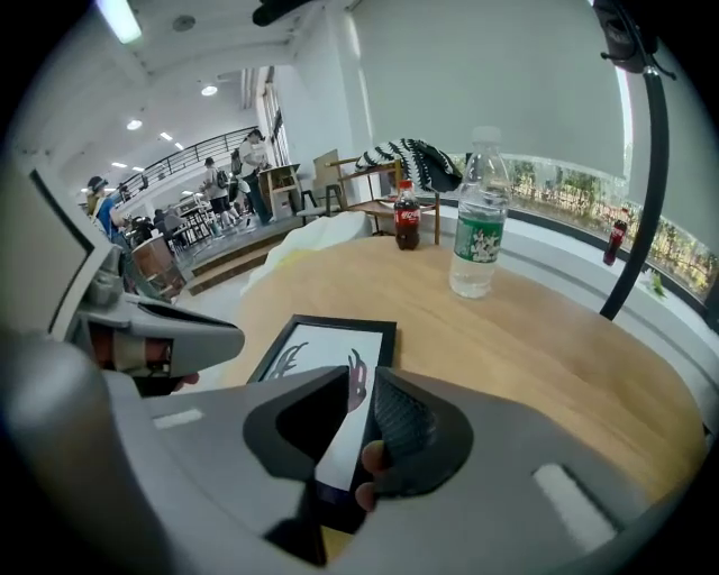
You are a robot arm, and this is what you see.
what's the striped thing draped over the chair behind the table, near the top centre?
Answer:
A black and white striped cloth or garment
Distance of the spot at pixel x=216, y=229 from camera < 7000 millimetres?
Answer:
yep
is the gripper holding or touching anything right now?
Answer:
It looks like the jaws are at the black-framed picture, but I can't tell for sure whether they're gripping it.
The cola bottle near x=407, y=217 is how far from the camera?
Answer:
376 millimetres
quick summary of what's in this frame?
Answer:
A wrist or gripper camera view of a round wooden table with drink bottles and a black-framed picture on it, in a large bright room with people in the background.
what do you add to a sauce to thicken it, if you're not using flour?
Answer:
A cornstarch slurry
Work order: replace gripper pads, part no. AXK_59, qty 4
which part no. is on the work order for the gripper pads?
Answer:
The part number is AXK_59.
